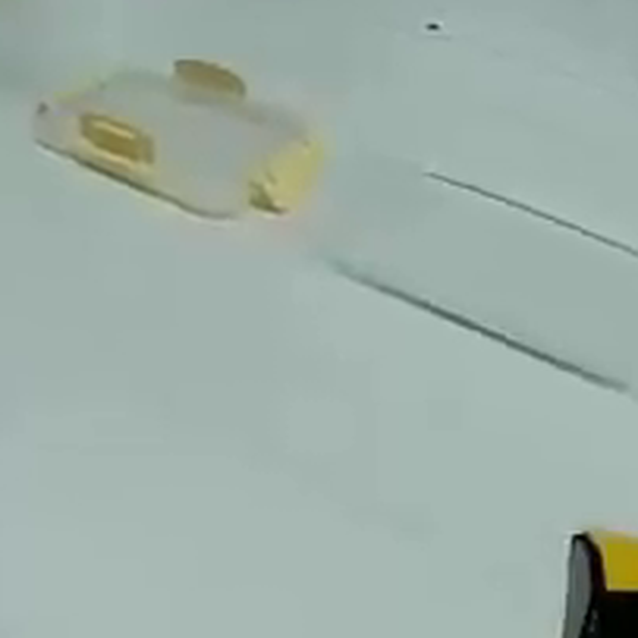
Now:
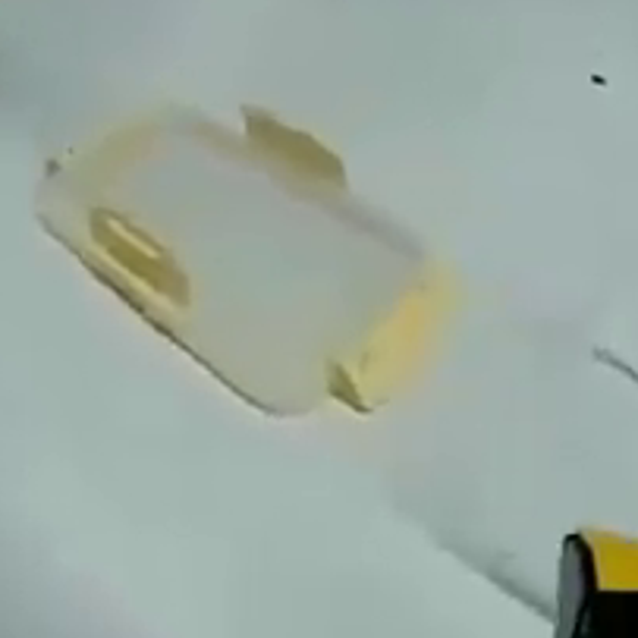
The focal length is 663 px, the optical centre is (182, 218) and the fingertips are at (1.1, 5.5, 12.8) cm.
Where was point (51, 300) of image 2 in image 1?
[58, 179]
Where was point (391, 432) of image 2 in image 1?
[298, 222]
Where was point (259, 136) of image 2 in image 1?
[184, 75]
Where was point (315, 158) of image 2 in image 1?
[223, 80]
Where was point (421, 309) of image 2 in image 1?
[309, 156]
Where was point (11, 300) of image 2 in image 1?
[29, 183]
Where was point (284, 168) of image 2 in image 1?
[200, 89]
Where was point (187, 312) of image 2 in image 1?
[152, 167]
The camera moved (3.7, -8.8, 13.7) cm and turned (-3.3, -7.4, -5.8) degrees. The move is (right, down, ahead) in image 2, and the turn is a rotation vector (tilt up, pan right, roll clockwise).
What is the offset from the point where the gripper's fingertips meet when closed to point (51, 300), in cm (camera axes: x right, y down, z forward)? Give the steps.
Same point in image 1: (58, 179)
Lens distortion: small
Without the rotation = (58, 179) rotated by (3.3, 7.4, 5.8) degrees = (151, 133)
Parallax in y = 133 − 300 = -167 px
Pixels from centre = 133 − 218 = -85 px
Depth = (focal length × move down − pixels from centre × move ahead) ÷ parallax = (663 × (-8.8) − (-85) × 13.7) ÷ (-167) = (-5834.4 − (-1164.5)) ÷ (-167) = -4669.9 ÷ (-167) = 28.0 cm
Right of the camera = (x − centre x) × depth ÷ focal length = (51 − 182) × 28.0 ÷ 663 = -5.5 cm
Down from the camera = (y − centre y) × depth ÷ focal length = (300 − 218) × 28.0 ÷ 663 = 3.5 cm
From the fingertips = (right, down, depth) − fingertips = (-5.5, 3.5, 28.0) − (1.1, 5.5, 12.8) = (-6.6, -2.0, 15.2) cm
Is that point where the fingertips would close? no
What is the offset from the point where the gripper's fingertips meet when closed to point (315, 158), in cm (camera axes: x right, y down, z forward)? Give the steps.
Same point in image 1: (223, 80)
Lens distortion: small
Without the rotation = (223, 80) rotated by (3.3, 7.4, 5.8) degrees = (327, 46)
Parallax in y = 46 − 158 = -112 px
Pixels from centre = 46 − 218 = -172 px
Depth = (focal length × move down − pixels from centre × move ahead) ÷ parallax = (663 × (-8.8) − (-172) × 13.7) ÷ (-112) = (-5834.4 − (-2356.4)) ÷ (-112) = -3478 ÷ (-112) = 31.1 cm
Right of the camera = (x − centre x) × depth ÷ focal length = (315 − 182) × 31.1 ÷ 663 = 6.2 cm
Down from the camera = (y − centre y) × depth ÷ focal length = (158 − 218) × 31.1 ÷ 663 = -2.8 cm
From the fingertips = (right, down, depth) − fingertips = (6.2, -2.8, 31.1) − (1.1, 5.5, 12.8) = (5.1, -8.3, 18.3) cm
Is that point where the fingertips would close? no
